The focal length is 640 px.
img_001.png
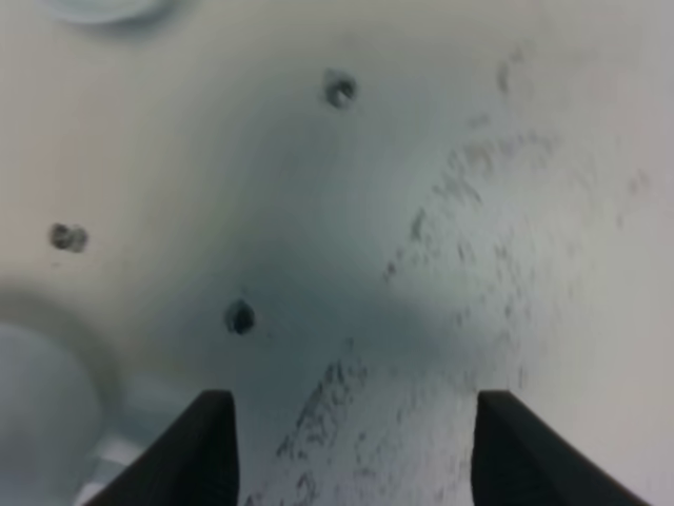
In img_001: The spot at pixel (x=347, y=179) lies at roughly 20.1 cm from the camera.
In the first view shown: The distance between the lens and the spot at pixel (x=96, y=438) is 21.4 cm.
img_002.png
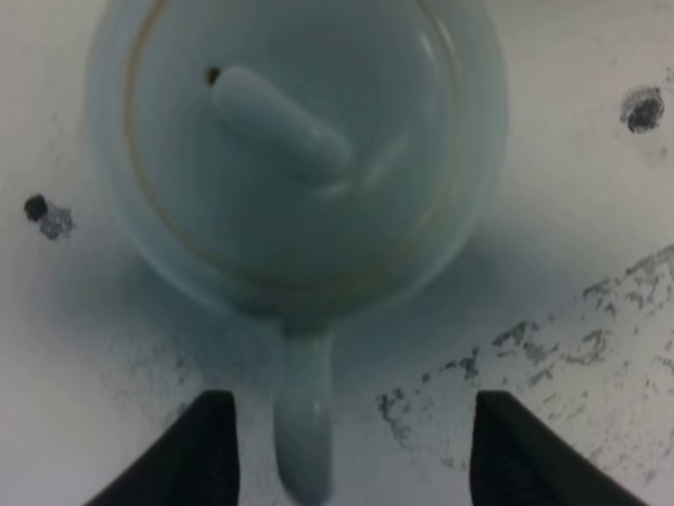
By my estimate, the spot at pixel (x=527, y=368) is 15.8 cm from the camera.
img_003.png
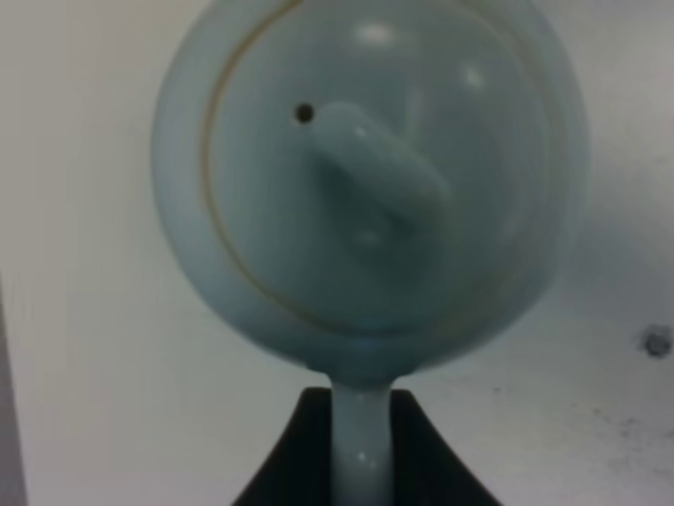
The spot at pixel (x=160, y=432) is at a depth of 26.8 cm.
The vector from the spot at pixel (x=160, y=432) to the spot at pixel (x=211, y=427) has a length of 2.5 cm.
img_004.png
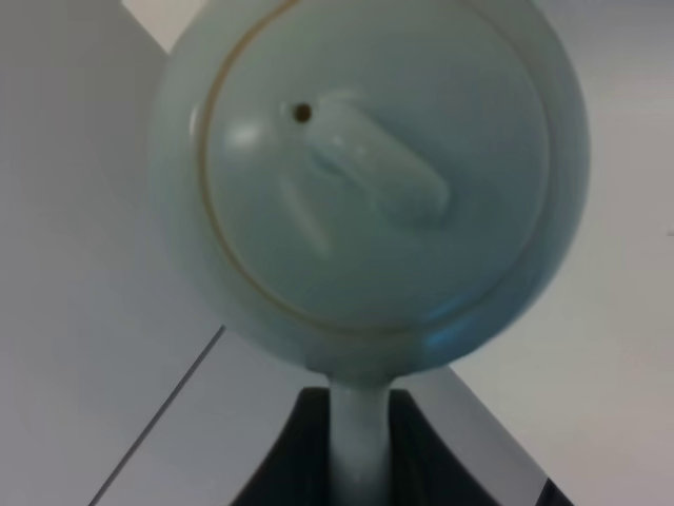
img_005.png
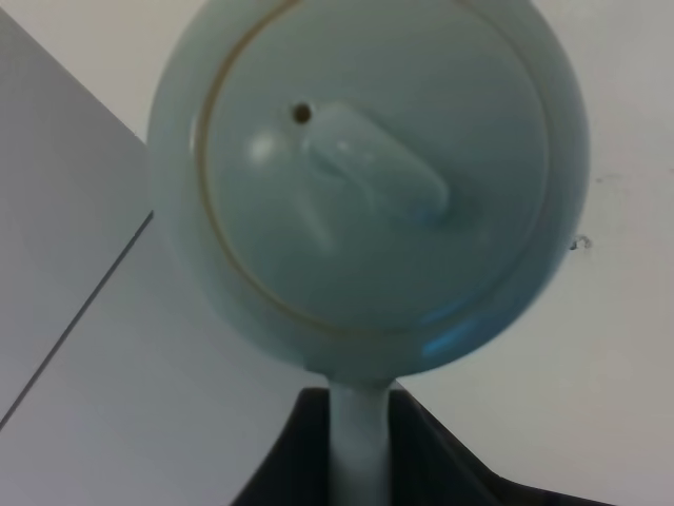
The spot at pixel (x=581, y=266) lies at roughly 28.2 cm from the camera.
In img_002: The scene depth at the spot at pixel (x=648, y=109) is 14.5 cm.
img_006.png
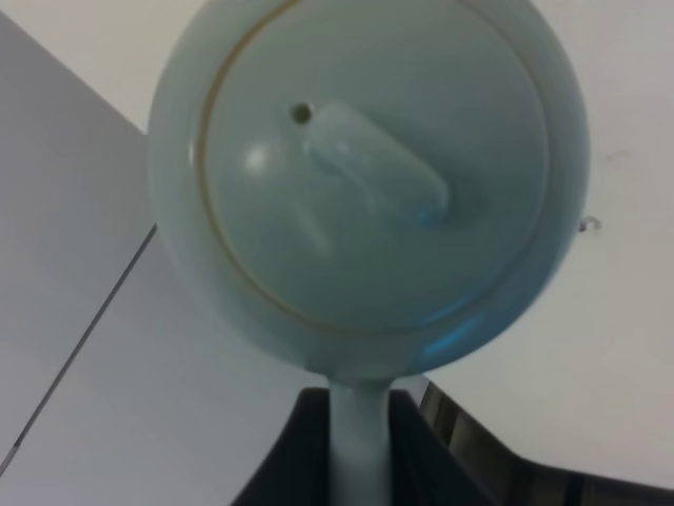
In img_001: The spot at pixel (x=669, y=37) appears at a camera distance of 19.0 cm.
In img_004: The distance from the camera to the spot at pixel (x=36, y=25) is 36.8 cm.
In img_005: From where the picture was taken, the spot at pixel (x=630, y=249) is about 26.8 cm away.
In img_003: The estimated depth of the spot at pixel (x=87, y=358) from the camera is 27.7 cm.
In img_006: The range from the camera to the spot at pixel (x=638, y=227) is 26.6 cm.
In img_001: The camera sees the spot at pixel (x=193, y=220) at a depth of 20.8 cm.
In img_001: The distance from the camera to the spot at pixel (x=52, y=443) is 20.7 cm.
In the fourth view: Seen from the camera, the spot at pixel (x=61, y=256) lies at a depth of 39.9 cm.
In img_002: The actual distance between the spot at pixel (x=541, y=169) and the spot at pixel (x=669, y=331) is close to 5.0 cm.
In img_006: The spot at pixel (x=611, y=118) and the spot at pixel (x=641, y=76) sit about 2.0 cm from each other.
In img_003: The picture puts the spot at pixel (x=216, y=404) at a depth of 25.6 cm.
